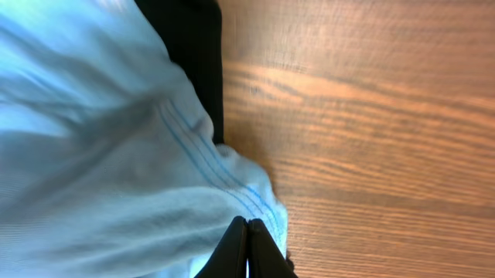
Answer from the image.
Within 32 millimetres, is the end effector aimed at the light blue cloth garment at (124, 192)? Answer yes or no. No
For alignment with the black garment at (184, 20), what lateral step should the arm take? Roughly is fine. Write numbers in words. Thirty-one millimetres to the left
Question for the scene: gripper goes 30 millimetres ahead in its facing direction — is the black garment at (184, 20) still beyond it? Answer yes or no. Yes
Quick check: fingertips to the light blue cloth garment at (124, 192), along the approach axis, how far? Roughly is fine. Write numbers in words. Thirty-four millimetres
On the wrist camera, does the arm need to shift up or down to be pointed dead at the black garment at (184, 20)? Up
